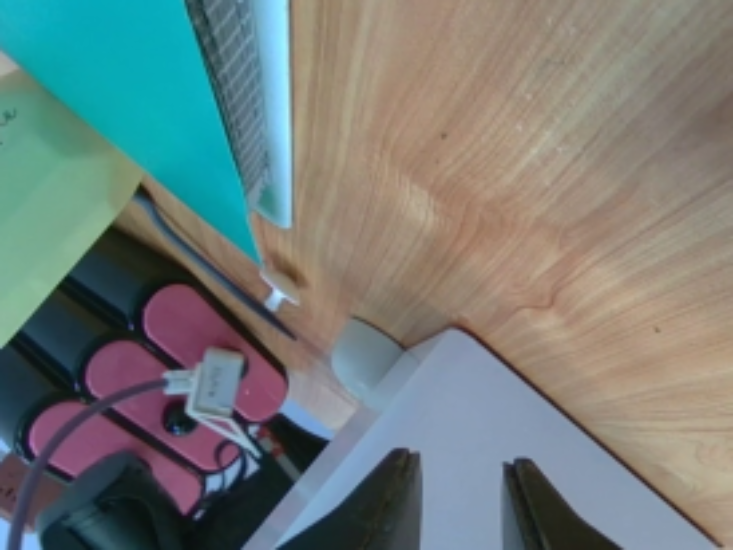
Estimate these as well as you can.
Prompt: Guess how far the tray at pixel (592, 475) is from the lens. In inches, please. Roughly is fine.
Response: It's about 11 inches away.

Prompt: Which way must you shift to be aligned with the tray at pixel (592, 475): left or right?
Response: Easy: right.

